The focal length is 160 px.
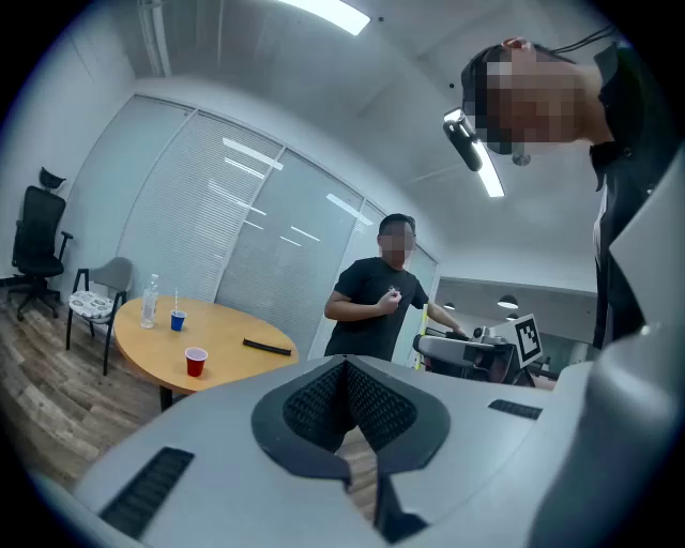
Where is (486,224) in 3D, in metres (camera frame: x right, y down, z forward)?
(2.679, -0.939, 2.364)

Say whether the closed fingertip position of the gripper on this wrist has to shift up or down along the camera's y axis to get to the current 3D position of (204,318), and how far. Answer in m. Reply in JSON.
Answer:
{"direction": "down", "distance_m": 0.216}

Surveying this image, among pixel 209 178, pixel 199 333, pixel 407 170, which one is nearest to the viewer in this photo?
pixel 199 333

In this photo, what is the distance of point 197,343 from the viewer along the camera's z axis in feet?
1.758

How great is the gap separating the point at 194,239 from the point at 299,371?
1664mm

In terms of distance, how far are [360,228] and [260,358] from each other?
5.538 feet

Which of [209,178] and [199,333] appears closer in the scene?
[199,333]

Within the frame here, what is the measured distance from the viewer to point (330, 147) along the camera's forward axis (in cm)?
165.5

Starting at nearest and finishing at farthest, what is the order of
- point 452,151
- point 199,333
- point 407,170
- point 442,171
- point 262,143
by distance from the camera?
1. point 199,333
2. point 262,143
3. point 452,151
4. point 442,171
5. point 407,170

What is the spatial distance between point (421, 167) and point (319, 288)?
2.293m

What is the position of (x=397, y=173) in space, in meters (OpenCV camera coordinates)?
(0.838, -1.543, 2.178)

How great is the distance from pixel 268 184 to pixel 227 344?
141.9cm

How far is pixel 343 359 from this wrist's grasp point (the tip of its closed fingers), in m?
0.011

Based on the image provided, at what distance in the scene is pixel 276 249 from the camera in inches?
58.11

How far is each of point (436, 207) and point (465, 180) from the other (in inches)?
29.29

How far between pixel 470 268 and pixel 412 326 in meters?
1.541

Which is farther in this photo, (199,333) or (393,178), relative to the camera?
(393,178)

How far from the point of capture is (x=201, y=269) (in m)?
1.155

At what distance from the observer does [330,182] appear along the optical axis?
1.684 metres

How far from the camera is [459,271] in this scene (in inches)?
104.88

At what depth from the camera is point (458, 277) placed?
8.637ft

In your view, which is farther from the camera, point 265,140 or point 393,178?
point 393,178

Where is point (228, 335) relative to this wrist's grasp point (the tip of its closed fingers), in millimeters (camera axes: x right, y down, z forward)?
(-631, 281, 634)

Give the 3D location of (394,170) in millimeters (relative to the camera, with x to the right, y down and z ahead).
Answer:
(779, -1573, 2143)

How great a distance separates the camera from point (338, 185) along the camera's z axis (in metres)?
1.740

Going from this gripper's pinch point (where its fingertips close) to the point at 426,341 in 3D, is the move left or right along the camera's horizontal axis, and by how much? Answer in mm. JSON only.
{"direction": "right", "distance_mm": 100}

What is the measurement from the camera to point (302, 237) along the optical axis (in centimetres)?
158.9
